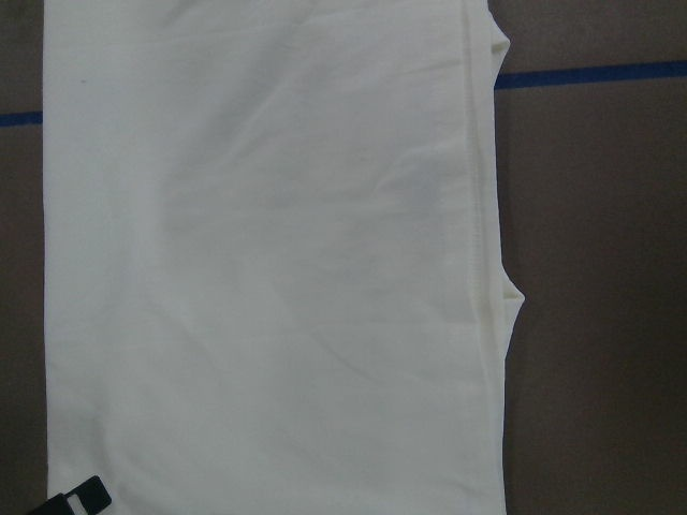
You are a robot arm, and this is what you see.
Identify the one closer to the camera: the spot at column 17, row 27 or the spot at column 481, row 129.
spot at column 481, row 129
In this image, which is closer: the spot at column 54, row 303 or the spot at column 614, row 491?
spot at column 614, row 491
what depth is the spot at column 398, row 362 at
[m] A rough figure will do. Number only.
0.32
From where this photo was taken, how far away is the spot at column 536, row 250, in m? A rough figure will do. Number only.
0.31
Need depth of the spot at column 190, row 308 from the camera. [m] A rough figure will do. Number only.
0.34
